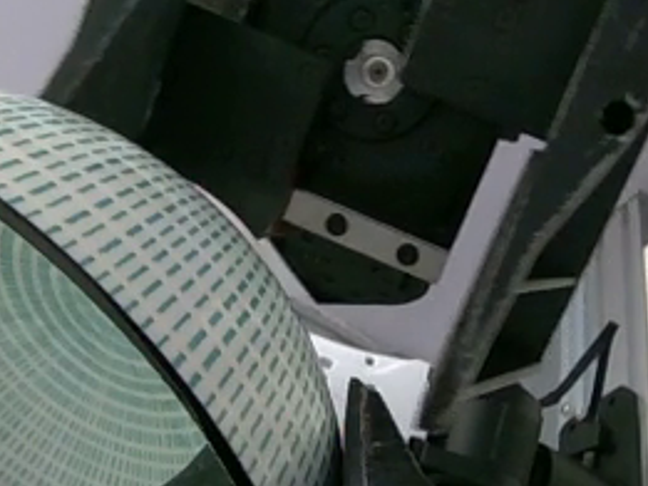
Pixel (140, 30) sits 21.3 centimetres from the camera.
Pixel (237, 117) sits 24.7 centimetres from the camera.
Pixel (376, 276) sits 25.8 centimetres from the camera.
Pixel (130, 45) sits 21.2 centimetres from the camera.
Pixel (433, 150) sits 25.1 centimetres from the camera.
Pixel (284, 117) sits 24.5 centimetres from the camera.
